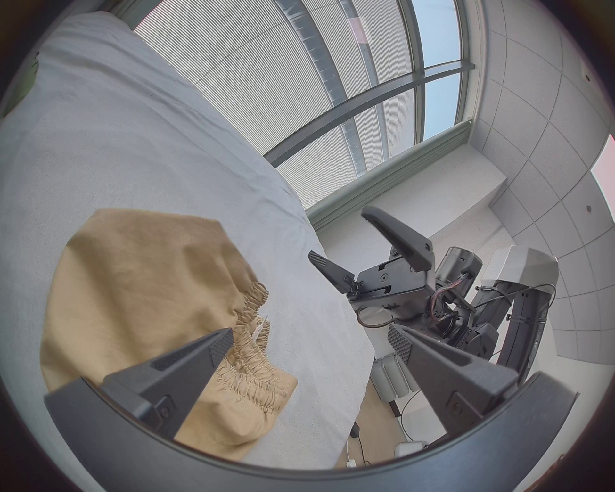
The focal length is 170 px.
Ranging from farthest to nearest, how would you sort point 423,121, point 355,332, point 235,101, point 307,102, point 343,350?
point 423,121 → point 307,102 → point 235,101 → point 355,332 → point 343,350

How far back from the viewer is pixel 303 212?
1.26 m

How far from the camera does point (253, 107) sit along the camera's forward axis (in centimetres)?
90.8

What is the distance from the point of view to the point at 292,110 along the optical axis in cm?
103.2

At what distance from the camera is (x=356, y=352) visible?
58.1cm

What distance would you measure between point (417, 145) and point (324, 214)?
4.505 ft

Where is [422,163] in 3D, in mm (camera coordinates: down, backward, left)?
(-1040, -1686, -1460)

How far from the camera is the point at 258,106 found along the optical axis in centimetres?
92.0

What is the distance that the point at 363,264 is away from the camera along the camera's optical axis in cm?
186.6

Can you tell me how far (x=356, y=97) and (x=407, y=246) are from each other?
5.137ft

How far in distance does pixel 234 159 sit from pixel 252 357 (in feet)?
2.08

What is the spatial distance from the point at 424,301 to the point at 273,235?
1.446ft

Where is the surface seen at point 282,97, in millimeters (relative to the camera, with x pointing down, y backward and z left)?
(-1051, -921, 172)

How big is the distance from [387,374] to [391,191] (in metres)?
2.24

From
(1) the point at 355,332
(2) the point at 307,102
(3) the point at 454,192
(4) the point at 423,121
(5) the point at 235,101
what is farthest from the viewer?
(3) the point at 454,192

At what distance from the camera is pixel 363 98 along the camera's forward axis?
1024 millimetres

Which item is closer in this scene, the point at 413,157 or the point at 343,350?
the point at 343,350

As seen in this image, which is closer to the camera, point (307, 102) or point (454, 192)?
point (307, 102)

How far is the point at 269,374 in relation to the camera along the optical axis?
15.3 centimetres

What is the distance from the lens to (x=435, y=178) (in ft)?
5.55

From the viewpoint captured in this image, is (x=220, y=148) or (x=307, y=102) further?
(x=307, y=102)

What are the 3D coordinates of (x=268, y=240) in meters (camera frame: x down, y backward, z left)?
(-0.018, -0.463, 0.107)

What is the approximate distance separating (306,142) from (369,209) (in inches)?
52.30
